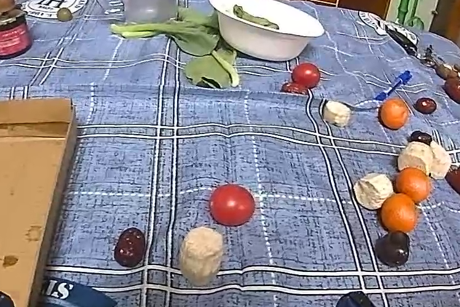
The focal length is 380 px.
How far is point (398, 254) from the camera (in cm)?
23.8
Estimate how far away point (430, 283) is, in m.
0.233
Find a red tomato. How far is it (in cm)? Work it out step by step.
Pixel: (230, 205)
Opposite edges: (210, 205), (254, 205)
Size in the image = 254 - 210 = 44 px
Real size ~ 3.2 cm
Depth = focal length * real size / size in the image = 380 * 3.2 / 44 = 27.6 cm
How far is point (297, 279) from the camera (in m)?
0.241
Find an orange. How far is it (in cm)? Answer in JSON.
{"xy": [398, 214], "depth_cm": 25.5}
